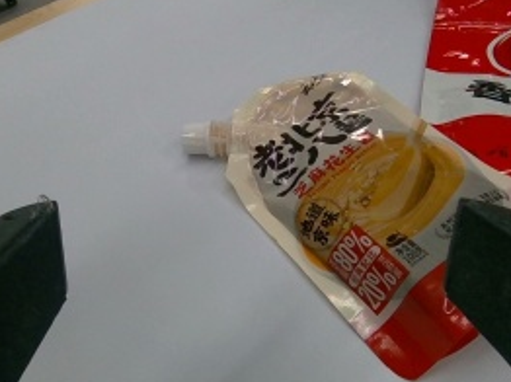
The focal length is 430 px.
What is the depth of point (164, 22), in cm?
35.8
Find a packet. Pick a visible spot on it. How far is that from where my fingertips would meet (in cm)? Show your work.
Where the fingertips would meet: at (245, 220), depth ≈ 11.4 cm
Packet: at (350, 178), depth ≈ 19.1 cm
Forward = object depth - fingertip depth = 19.1 - 11.4 = 7.7 cm
Right of the fingertips ≈ 5.4 cm
Down from the fingertips ≈ -1.4 cm
Straight-line distance = √(forward² + right² + down²) = √(7.7² + 5.4² + (-1.4)²) = 9.5 cm
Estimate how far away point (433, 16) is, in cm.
30.9
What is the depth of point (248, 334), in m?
0.17
